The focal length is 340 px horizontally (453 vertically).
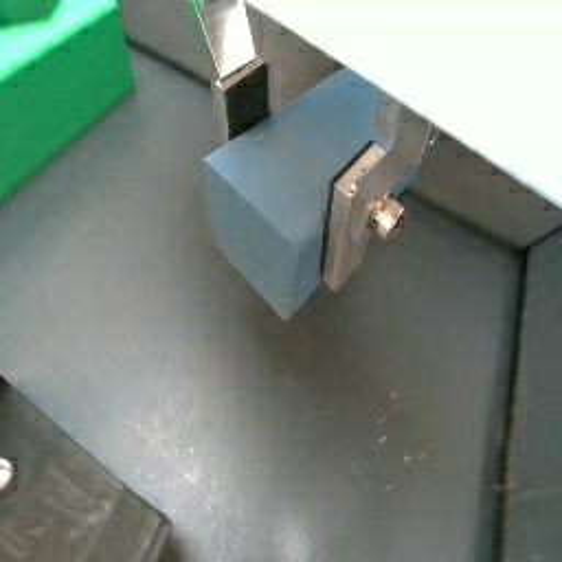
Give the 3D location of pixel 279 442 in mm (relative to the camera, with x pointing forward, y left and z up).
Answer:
(165, -3, -58)

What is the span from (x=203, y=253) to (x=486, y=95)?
0.171 metres

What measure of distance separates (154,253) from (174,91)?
0.127 m

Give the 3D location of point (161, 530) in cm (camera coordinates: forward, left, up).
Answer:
(11.3, 3.8, -6.2)

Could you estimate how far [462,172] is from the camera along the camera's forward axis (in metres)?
0.225

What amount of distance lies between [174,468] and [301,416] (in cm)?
6.3

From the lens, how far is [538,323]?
0.616ft

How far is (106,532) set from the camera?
136mm

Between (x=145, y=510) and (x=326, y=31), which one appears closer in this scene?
(x=326, y=31)

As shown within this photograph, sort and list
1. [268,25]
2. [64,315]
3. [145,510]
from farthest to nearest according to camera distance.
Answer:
1. [268,25]
2. [64,315]
3. [145,510]

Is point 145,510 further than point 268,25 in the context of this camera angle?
No

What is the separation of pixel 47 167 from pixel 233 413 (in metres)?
0.184

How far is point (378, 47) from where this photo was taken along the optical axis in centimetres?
6.9

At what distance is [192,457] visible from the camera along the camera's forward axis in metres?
0.158

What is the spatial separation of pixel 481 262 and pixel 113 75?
0.922ft

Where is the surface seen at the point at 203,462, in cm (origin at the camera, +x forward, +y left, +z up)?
(15.8, 3.3, -6.3)

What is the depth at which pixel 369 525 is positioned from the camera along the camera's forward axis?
0.152 metres

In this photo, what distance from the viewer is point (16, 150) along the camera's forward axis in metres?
0.212

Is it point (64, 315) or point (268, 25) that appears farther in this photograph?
point (268, 25)

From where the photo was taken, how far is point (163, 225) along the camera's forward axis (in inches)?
8.56

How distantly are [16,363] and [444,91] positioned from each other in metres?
0.204

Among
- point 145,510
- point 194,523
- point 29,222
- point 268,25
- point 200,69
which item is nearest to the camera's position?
point 145,510

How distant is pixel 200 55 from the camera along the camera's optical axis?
277 millimetres
